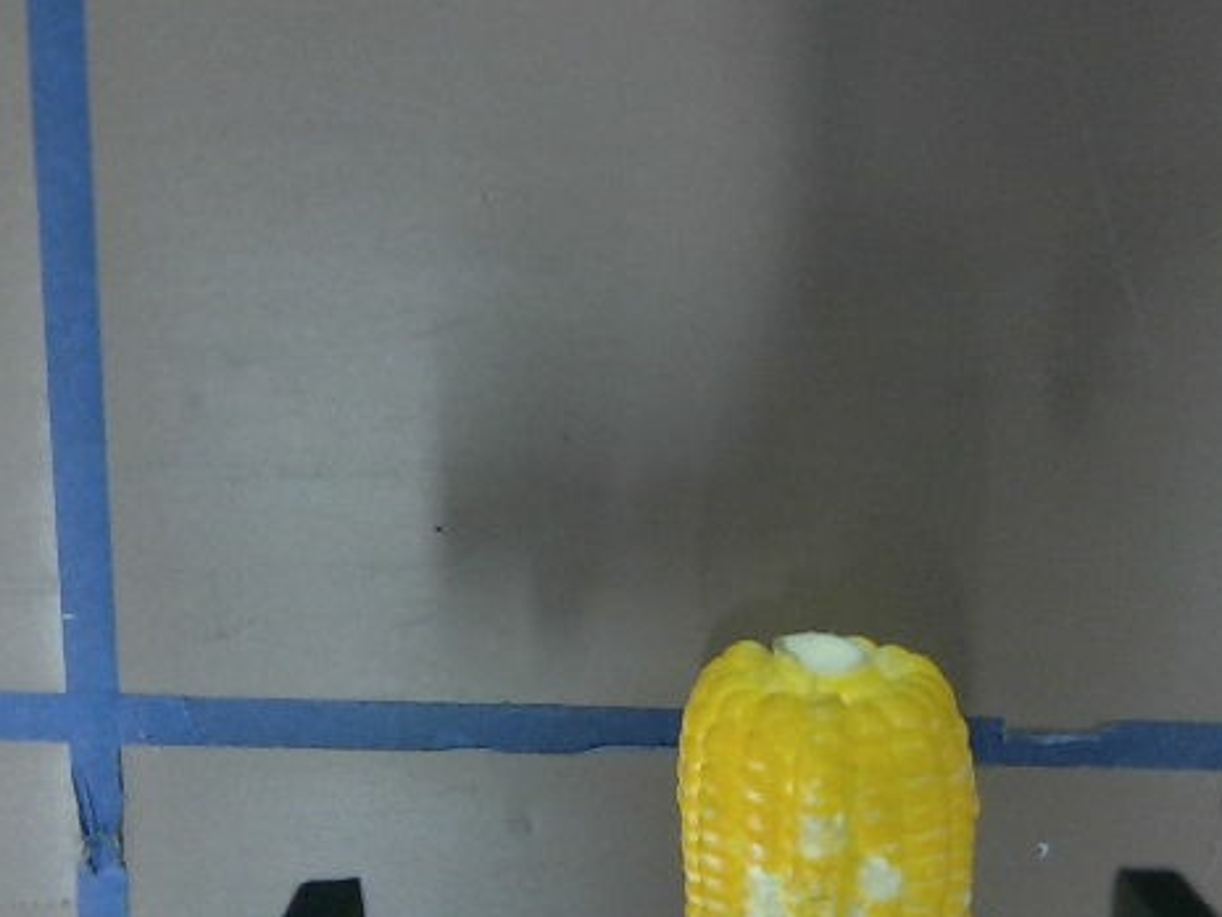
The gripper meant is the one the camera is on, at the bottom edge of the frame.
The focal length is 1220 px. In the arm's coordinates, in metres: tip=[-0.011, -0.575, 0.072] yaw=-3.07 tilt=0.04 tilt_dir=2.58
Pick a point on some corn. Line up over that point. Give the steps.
Corn: pixel (828, 802)
Where the gripper would land: (704, 784)
Error right in the image ≈ 0.018 m
Error up in the image ≈ 0.001 m
Image right, in the arm's axes = (cos(yaw), sin(yaw)) = (cos(-3.07), sin(-3.07)) = (-0.997, -0.072)
Image up, in the arm's axes = (-sin(yaw), cos(yaw)) = (0.072, -0.997)
Move = error right × image right + error up × image up = 0.018 × (-0.997, -0.072) + 0.001 × (0.072, -0.997) = (-0.018, -0.002) m
Goal = tip + move = (-0.011, -0.575) + (-0.018, -0.002) = (-0.029, -0.577) m
Distance to move = √((-0.018)² + (-0.002)²) = 0.018 m
Lined up before the move (within 0.02 m)? 0.018 < 0.02, so yes
